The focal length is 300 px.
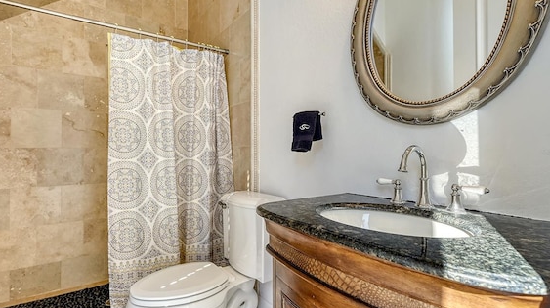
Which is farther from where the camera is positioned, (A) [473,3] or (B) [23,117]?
(B) [23,117]

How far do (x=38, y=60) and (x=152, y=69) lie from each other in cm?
114

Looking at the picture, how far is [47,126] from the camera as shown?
2248 mm

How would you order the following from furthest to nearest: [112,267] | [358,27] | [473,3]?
[112,267], [358,27], [473,3]

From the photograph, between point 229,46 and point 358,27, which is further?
point 229,46

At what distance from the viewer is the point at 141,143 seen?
179 cm

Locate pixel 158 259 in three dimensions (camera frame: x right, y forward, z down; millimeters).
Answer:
(-740, 1863, 669)

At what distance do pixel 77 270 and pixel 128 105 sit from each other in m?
1.57

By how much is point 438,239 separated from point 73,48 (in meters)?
2.82

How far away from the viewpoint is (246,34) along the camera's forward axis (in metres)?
2.02

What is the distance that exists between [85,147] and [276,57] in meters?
1.79

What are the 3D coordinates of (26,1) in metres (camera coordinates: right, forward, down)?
(-1.85, 2.12, -1.13)

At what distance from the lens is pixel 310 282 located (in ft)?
2.53

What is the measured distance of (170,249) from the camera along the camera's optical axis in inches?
75.0

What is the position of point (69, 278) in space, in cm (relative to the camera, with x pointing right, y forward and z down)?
(-166, 234, 100)

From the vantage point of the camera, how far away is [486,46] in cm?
96

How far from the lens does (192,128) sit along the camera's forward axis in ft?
6.77

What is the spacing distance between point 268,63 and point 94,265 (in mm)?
2188

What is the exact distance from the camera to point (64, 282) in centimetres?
232

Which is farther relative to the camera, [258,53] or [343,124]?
[258,53]

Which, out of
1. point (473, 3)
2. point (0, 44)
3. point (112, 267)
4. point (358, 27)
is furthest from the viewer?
point (0, 44)

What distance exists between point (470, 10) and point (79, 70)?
2.65 m

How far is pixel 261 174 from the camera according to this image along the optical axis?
1.92m
